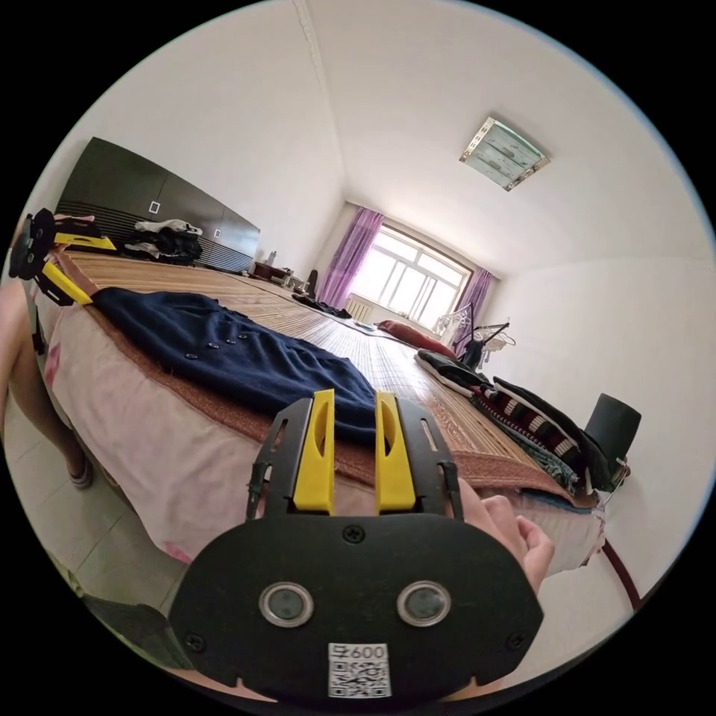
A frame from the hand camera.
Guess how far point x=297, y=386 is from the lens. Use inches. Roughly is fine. 11 inches.
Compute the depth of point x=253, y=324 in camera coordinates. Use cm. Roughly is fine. The depth is 50 centimeters.
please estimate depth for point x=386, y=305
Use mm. It's 4938 millimeters away.
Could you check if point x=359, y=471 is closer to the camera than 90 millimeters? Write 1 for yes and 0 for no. 0
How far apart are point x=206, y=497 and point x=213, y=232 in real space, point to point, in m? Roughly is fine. About 2.32 meters, straight-line.
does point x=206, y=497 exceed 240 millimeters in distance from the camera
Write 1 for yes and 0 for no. 0
